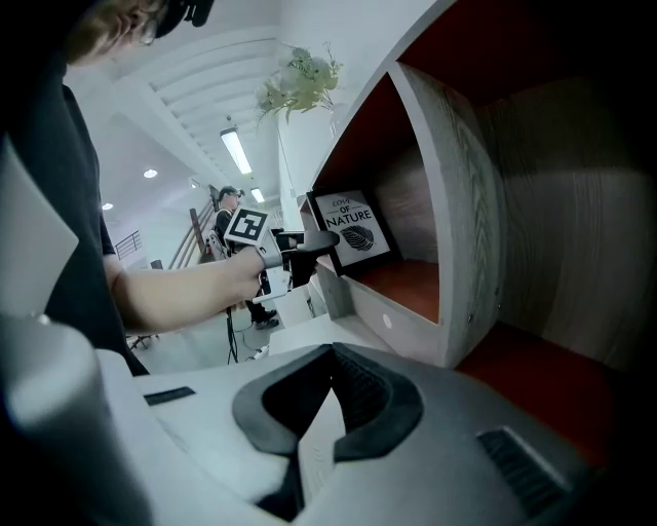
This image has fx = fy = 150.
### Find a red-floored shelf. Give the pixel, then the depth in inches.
<463, 204>, 3.2 in

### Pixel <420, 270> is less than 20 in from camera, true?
Yes.

